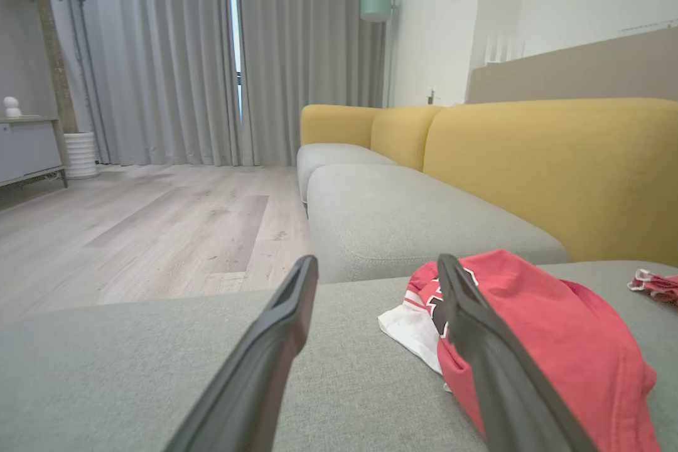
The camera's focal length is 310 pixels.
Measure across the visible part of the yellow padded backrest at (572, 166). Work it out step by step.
True size ≈ 41.7 cm
Edges: (568, 253), (576, 99)
Apparent size = sqrt((576 - 568)^2 + (253 - 99)^2) = 154 px
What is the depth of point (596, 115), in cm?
72.9
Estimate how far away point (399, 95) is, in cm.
287.5
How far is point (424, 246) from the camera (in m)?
0.64
